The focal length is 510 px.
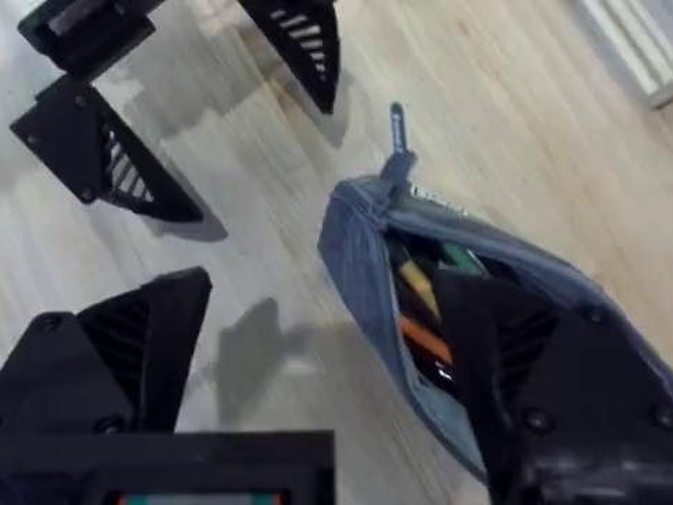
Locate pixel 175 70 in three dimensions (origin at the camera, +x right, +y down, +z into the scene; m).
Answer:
(-0.119, -0.134, 0.372)

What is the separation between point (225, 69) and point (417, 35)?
0.143m

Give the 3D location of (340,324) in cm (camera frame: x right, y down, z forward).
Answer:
(0.2, 5.0, 35.3)

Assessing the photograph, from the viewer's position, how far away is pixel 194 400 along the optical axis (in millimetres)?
347

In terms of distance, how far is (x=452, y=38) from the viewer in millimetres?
376

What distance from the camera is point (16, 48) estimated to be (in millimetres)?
373

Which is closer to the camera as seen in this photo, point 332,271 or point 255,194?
point 332,271

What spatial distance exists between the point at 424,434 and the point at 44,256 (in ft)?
0.955

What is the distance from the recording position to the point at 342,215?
305 mm

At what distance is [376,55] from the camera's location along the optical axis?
375mm

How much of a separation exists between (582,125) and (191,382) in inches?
12.92

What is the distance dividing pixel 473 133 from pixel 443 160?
29mm

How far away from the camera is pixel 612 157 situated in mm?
368

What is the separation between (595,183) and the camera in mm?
366

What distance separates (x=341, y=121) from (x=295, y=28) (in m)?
0.102

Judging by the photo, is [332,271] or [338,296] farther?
[338,296]

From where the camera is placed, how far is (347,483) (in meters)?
0.343

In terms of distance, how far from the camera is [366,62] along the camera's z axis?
1.227 feet

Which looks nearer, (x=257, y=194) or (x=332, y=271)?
(x=332, y=271)

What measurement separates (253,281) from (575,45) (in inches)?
11.35

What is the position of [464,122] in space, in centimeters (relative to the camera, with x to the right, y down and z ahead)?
(9.2, -9.3, 37.0)
